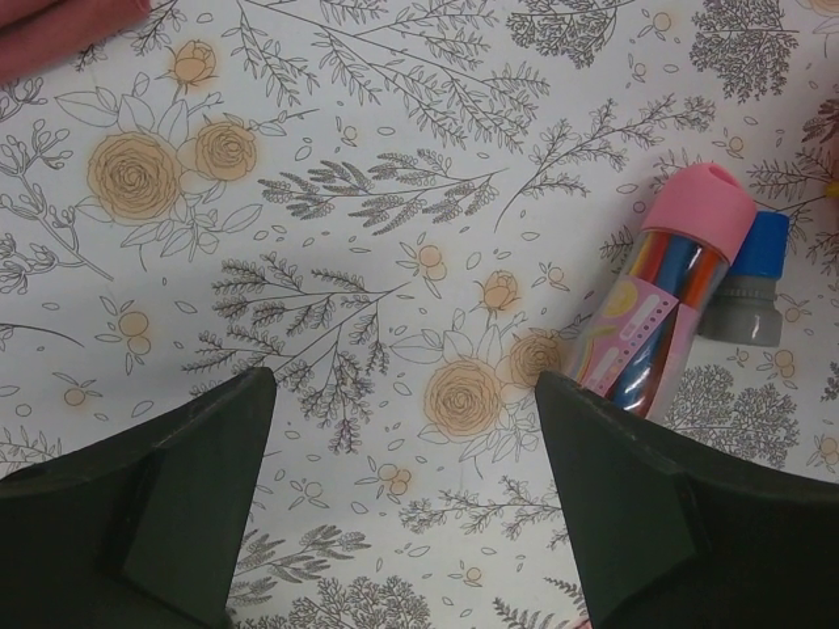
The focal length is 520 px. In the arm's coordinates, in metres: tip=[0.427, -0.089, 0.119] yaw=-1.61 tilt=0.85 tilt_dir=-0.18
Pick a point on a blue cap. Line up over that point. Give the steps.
Blue cap: pixel (762, 254)
Spot straight below the gripper: (374, 348)
Error right in the picture ~ 0.181 m
Error up in the picture ~ 0.045 m
Picture right, in the arm's axes = (cos(yaw), sin(yaw)) = (cos(-1.61), sin(-1.61)) = (-0.039, -0.999)
Picture up, in the arm's axes = (-sin(yaw), cos(yaw)) = (0.999, -0.039)
Move = error right * picture right + error up * picture up = 0.181 * (-0.039, -0.999) + 0.045 * (0.999, -0.039) = (0.038, -0.183) m
Goal = tip + move = (0.427, -0.089) + (0.038, -0.183) = (0.465, -0.272) m
Length of the move = sqrt(0.038**2 + (-0.183)**2) = 0.187 m
Already lined up (within 0.02 m)? 0.187 >= 0.02, so no
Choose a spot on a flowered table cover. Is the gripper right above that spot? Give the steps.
Flowered table cover: pixel (380, 202)
Spot straight below the gripper: (374, 348)
Error right in the picture ~ 0.002 m
Error up in the picture ~ 0.069 m
Picture right, in the arm's axes = (cos(yaw), sin(yaw)) = (cos(-1.61), sin(-1.61)) = (-0.039, -0.999)
Picture up, in the arm's axes = (-sin(yaw), cos(yaw)) = (0.999, -0.039)
Move = error right * picture right + error up * picture up = 0.002 * (-0.039, -0.999) + 0.069 * (0.999, -0.039) = (0.069, -0.005) m
Goal = tip + move = (0.427, -0.089) + (0.069, -0.005) = (0.496, -0.094) m
Length of the move = sqrt(0.069**2 + (-0.005)**2) = 0.069 m
Lined up (within 0.02 m)? 0.069 >= 0.02, so no
